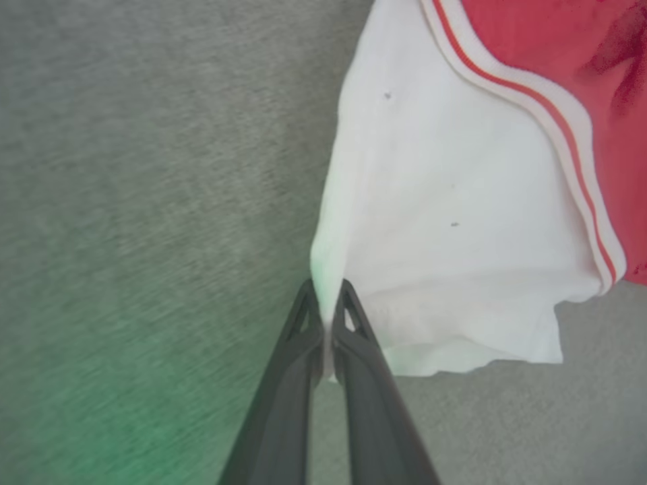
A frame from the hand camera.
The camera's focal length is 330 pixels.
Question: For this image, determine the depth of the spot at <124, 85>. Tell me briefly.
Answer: Maybe 9.7 cm.

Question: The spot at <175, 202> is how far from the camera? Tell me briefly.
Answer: Depth: 10.1 cm.

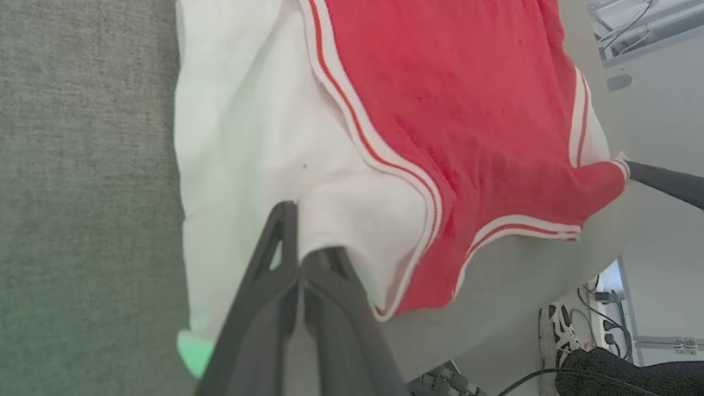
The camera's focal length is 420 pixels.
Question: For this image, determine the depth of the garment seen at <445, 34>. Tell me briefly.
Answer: Maybe 24.1 cm.

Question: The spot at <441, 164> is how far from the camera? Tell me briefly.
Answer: Depth: 21.5 cm.

